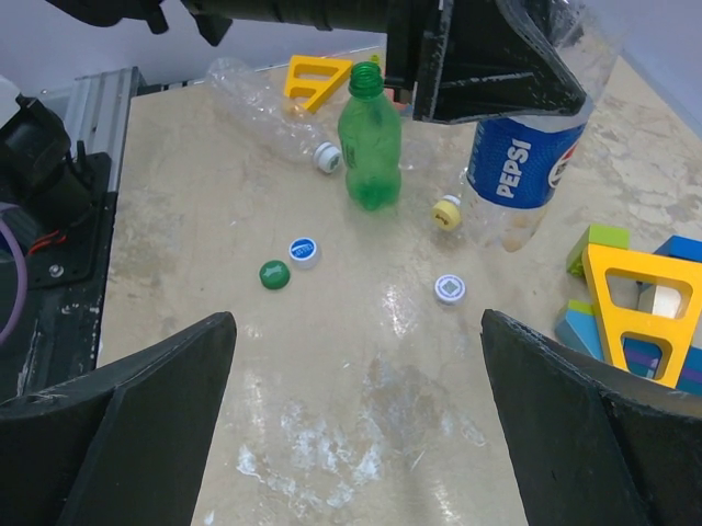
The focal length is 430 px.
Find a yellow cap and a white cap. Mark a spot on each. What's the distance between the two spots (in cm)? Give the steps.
Yellow cap: at (444, 213), depth ≈ 42.2 cm
White cap: at (327, 156), depth ≈ 49.7 cm
Offset across the image ≈ 14.2 cm
Depth offset = 49.7 - 42.2 = 7.5 cm
Straight-line distance = sqrt(offset across the image^2 + depth offset^2) = sqrt(14.2^2 + 7.5^2) = 16.1 cm
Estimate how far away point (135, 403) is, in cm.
8.6
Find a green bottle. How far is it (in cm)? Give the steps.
Location: (369, 121)
Edges: (339, 135), (400, 135)
Size in the image = 400 - 339 = 61 px
Real size ≈ 5.8 cm
Depth = focal length * real size / size in the image = 430 * 5.8 / 61 = 40.9 cm
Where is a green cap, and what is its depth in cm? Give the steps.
Location: (274, 274)
Edges: (261, 281), (287, 268)
Size in the image = sqrt((287 - 261)^2 + (281 - 268)^2) = 29 px
Real size ≈ 3.0 cm
Depth = focal length * real size / size in the image = 430 * 3.0 / 29 = 44.5 cm
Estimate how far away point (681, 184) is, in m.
0.471
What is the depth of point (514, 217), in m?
0.317
